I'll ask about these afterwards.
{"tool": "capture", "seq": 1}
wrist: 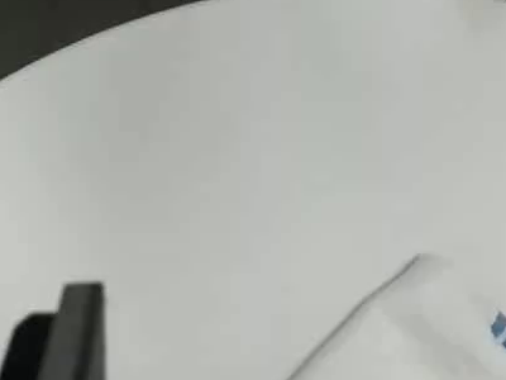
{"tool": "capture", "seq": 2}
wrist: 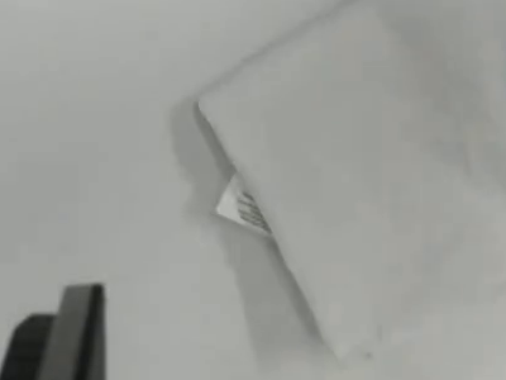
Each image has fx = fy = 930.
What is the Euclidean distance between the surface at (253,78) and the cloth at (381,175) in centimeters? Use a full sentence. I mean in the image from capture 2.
The surface at (253,78) and the cloth at (381,175) are 8.6 centimeters apart.

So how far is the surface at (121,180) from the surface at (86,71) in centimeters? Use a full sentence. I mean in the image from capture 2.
A string stretched from the surface at (121,180) to the surface at (86,71) would measure 6.0 centimeters.

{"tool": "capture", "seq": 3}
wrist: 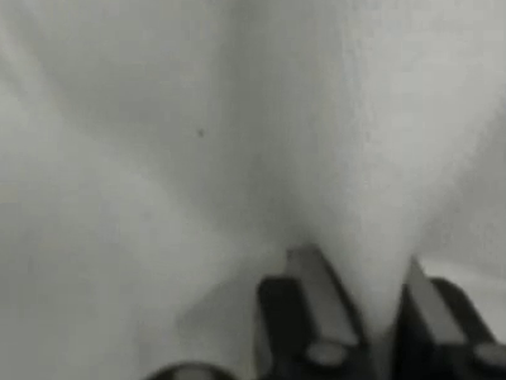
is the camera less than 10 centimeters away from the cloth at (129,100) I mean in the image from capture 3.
no

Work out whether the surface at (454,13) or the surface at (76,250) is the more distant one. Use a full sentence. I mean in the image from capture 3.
Between the surface at (454,13) and the surface at (76,250), the object deeper in the scene is the surface at (76,250).

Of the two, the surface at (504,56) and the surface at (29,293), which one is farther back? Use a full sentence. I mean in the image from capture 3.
Comparing the surface at (29,293) and the surface at (504,56), the more distant object is the surface at (29,293).

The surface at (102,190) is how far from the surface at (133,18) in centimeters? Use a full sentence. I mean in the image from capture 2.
Measured in 3D, the distance from the surface at (133,18) to the surface at (102,190) is 9.2 centimeters.

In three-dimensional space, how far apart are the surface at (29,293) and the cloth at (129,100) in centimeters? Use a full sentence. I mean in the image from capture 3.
Measured point to point, the surface at (29,293) and the cloth at (129,100) are 4.4 centimeters apart.

